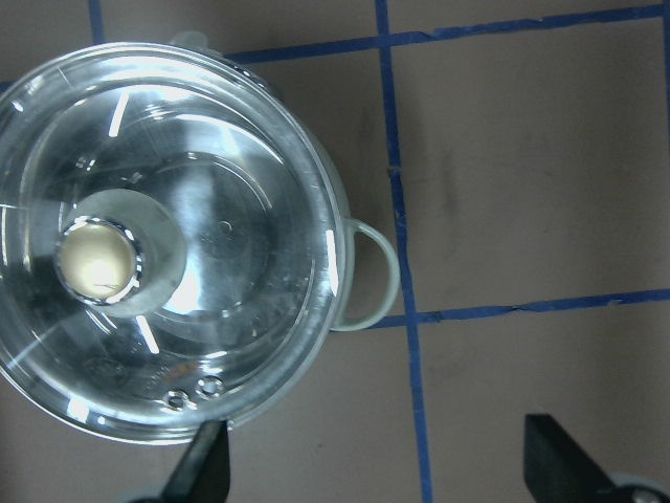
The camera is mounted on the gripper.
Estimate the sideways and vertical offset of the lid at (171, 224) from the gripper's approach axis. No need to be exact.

Left by 10 cm, up by 6 cm.

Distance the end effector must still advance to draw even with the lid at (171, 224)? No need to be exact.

10 cm.

